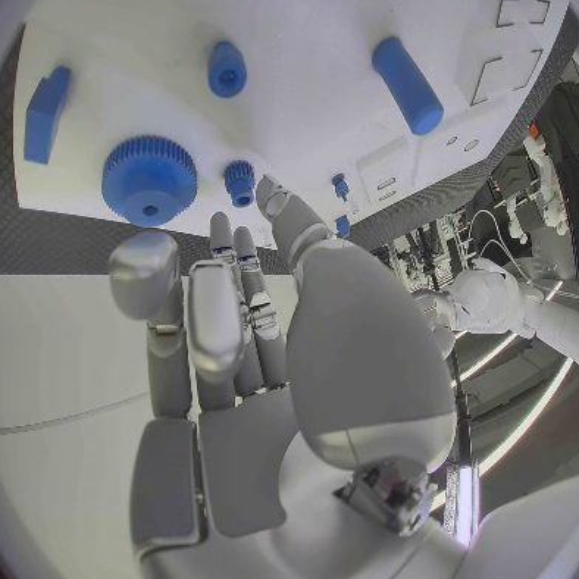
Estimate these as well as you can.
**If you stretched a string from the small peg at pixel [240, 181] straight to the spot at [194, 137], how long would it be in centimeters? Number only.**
3.9

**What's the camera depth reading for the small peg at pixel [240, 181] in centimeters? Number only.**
12.3

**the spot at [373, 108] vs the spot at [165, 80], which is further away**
spot at [373, 108]

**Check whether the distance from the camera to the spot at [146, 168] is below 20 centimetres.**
yep

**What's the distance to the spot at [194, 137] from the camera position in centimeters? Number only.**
9.2

